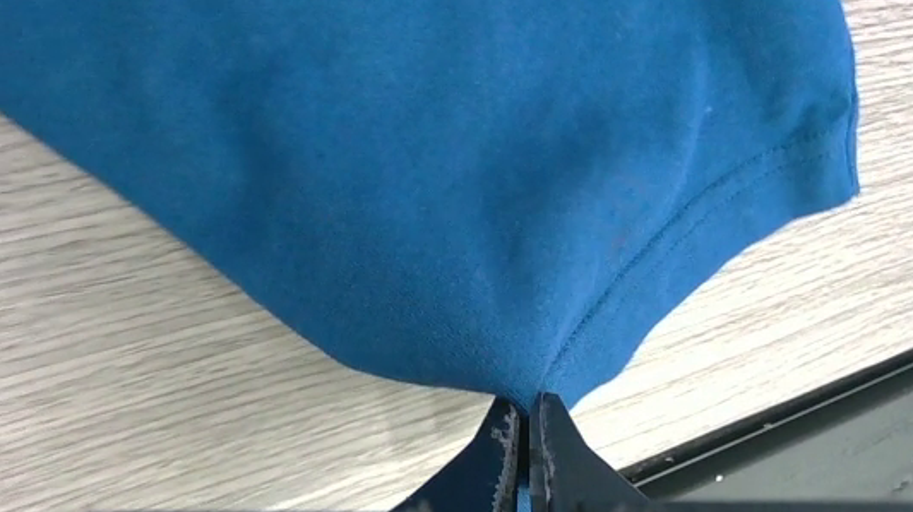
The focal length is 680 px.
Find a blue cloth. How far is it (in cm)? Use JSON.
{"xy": [468, 142], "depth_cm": 15.4}
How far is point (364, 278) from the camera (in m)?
0.151
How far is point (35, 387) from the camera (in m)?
0.134
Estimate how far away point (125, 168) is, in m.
0.127
